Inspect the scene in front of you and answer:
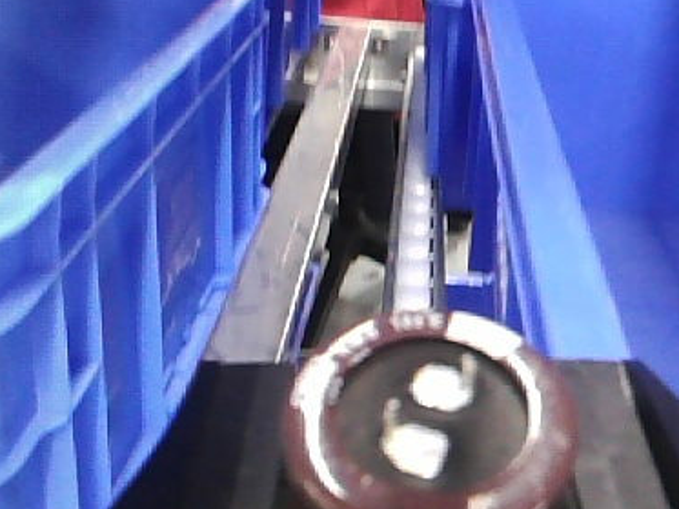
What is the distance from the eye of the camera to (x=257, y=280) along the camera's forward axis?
0.512 meters

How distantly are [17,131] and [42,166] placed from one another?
1.342 ft

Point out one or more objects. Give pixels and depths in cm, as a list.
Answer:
- capacitor (425, 439): 8.9 cm
- roller track (415, 229): 64.3 cm

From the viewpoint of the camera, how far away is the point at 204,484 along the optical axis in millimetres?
90

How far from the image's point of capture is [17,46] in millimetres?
608

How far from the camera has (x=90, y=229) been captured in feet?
0.938

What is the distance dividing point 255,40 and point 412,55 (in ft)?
2.073

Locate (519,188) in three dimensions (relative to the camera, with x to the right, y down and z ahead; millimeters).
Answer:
(50, -18, 252)

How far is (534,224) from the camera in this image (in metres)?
0.233

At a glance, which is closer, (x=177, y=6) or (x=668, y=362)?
(x=668, y=362)

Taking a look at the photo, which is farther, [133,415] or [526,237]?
[133,415]

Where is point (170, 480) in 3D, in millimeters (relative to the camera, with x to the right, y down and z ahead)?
(-16, 21, 91)

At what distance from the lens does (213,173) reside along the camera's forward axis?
474 mm

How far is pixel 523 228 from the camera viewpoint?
233mm

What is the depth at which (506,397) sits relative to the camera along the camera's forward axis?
93 millimetres

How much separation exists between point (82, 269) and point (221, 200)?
0.699 feet

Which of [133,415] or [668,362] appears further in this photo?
[668,362]

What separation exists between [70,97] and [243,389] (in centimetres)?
55.9
